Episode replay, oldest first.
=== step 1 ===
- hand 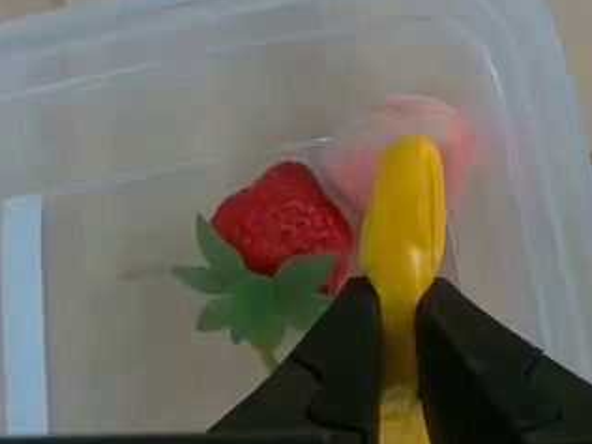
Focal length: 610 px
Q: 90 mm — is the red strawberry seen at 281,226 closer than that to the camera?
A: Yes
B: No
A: B: No
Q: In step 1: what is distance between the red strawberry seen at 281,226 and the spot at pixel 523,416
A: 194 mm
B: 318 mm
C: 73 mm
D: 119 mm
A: C: 73 mm
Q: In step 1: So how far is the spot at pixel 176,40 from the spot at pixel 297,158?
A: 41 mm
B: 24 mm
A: A: 41 mm
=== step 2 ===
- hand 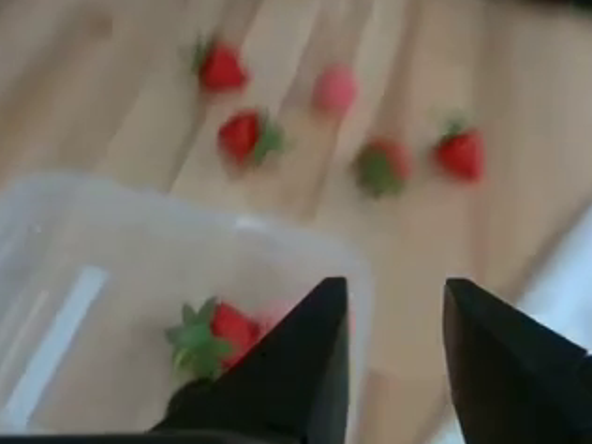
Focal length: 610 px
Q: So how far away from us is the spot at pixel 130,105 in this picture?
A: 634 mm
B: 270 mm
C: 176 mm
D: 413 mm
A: D: 413 mm
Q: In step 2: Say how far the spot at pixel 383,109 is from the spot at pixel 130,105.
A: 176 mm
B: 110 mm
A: A: 176 mm
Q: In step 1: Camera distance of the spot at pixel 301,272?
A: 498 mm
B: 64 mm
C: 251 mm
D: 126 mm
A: D: 126 mm
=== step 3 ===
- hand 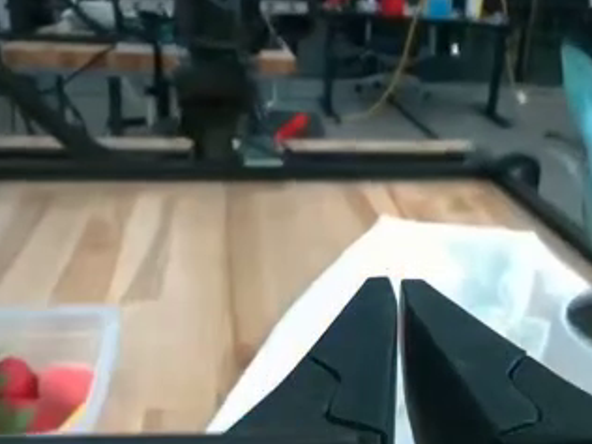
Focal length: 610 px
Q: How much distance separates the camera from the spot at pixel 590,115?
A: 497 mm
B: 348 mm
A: B: 348 mm
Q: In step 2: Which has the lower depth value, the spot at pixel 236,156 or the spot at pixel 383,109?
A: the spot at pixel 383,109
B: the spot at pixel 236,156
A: B: the spot at pixel 236,156
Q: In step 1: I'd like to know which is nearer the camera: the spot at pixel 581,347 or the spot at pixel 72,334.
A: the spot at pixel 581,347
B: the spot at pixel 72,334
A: A: the spot at pixel 581,347
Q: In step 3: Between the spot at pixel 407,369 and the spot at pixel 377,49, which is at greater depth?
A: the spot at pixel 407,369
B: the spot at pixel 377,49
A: B: the spot at pixel 377,49
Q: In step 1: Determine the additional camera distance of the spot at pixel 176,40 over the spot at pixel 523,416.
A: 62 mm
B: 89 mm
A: B: 89 mm
